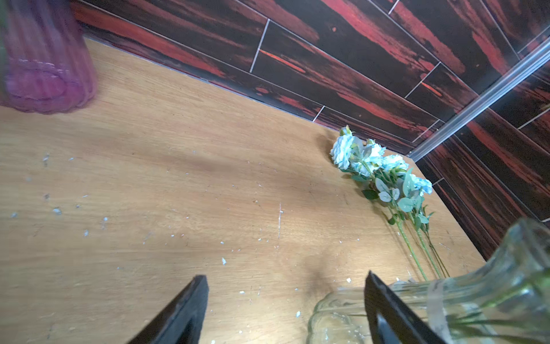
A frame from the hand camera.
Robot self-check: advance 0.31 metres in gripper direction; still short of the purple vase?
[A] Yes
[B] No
B
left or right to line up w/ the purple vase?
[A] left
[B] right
A
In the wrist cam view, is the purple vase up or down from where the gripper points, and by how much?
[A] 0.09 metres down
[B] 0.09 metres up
B
